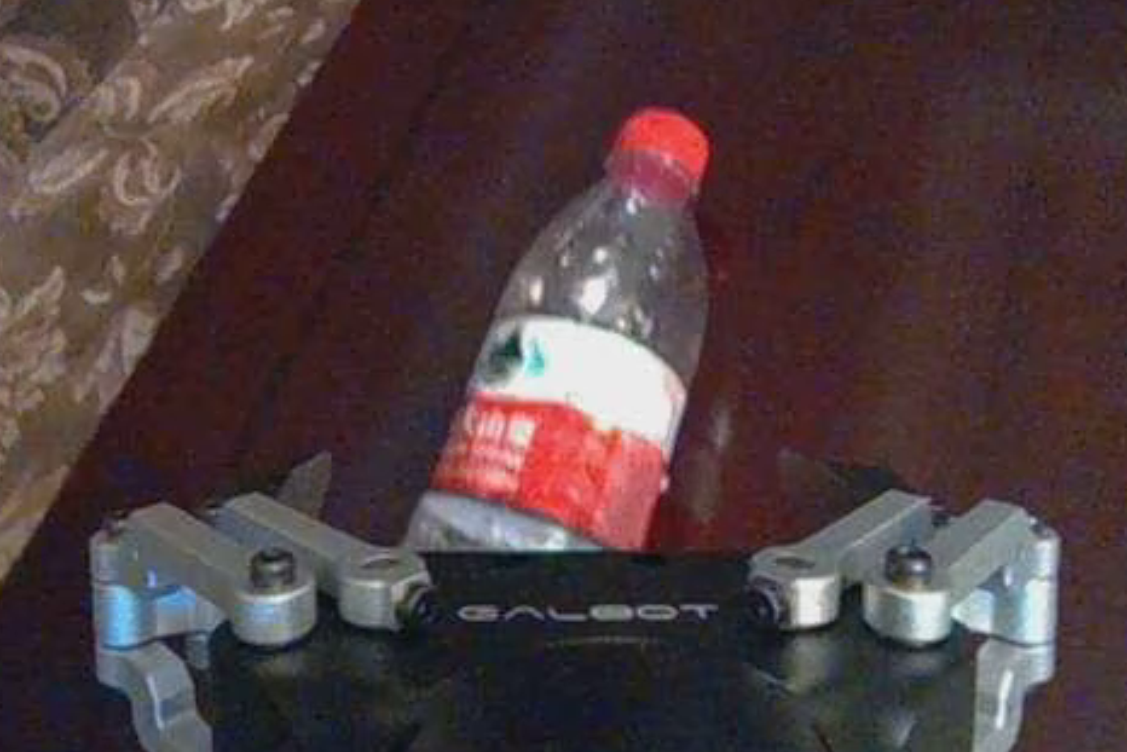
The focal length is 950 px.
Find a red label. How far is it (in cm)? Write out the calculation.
Pixel: (535, 455)
Edge pixels: (452, 430), (656, 499)
Span in the image = sqrt((656 - 452)^2 + (499 - 430)^2) = 215 px
True span: about 6.1 cm
Depth = focal length * true span / span in the image = 950 * 6.1 / 215 = 27.0 cm
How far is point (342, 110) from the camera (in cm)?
45.8
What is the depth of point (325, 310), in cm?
39.4
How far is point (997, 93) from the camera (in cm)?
34.2
